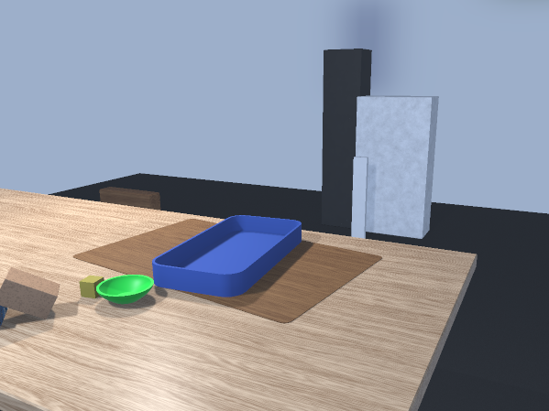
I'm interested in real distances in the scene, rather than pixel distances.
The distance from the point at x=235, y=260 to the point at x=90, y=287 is 26.6 centimeters.
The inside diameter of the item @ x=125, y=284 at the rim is 7.9 centimeters.
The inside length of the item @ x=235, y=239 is 32.9 centimeters.
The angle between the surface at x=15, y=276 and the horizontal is 30°.
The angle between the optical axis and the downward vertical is 76°.
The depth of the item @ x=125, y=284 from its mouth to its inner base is 2.1 centimeters.
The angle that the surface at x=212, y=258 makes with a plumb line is 90°.
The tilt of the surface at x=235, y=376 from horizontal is 0°.
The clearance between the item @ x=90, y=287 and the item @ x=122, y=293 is 0.5 centimeters.
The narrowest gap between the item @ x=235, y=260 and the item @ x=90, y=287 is 7.9 centimeters.
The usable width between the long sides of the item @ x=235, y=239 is 16.2 centimeters.
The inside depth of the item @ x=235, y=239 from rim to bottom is 3.4 centimeters.
